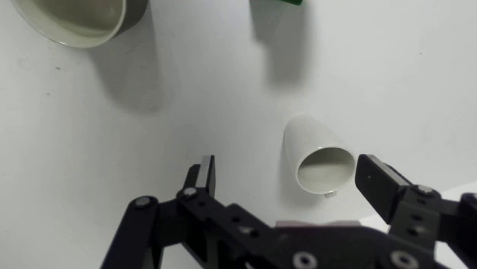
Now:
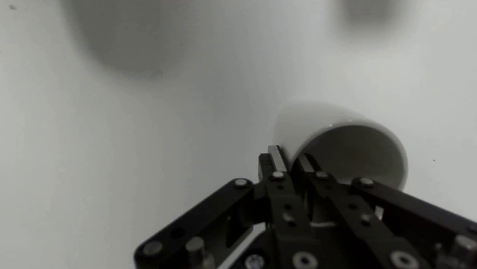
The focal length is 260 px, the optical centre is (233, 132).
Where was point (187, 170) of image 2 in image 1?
[175, 164]
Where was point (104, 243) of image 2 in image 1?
[120, 209]
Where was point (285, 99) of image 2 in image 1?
[237, 122]
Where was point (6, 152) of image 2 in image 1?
[52, 154]
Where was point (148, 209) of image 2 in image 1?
[150, 188]
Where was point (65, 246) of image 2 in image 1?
[93, 211]
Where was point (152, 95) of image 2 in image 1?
[152, 120]
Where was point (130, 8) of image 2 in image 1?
[136, 69]
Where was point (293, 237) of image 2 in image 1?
on the gripper
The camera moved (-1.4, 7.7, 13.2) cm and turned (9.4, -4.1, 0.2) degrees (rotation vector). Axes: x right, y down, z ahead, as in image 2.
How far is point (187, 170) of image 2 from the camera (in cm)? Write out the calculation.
Match in image 1: (175, 164)
Lens distortion: small
With the camera's turn undone = (175, 164) rotated by (-9.4, 4.1, -0.2) degrees = (193, 208)
Parallax in y = 208 - 170 = 38 px
Pixels from centre = 208 - 132 = 76 px
Depth = (focal length × move down - pixels from centre × move ahead) / parallax = (260 × 7.7 - 76 × 13.2) / 38 = (2002 - 1003.2) / 38 = 998.8 / 38 = 26.3 cm
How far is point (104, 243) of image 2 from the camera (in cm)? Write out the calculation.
Match in image 1: (120, 209)
Lens distortion: small
With the camera's turn undone = (120, 209) rotated by (-9.4, 4.1, -0.2) degrees = (135, 256)
Parallax in x = 135 - 104 = 31 px
Pixels from centre = 135 - 233 = -98 px
Depth = (focal length × move right - pixels from centre × move ahead) / parallax = (260 × (-1.4) - (-98) × 13.2) / 31 = (-364 - (-1293.6)) / 31 = 929.6 / 31 = 30.0 cm
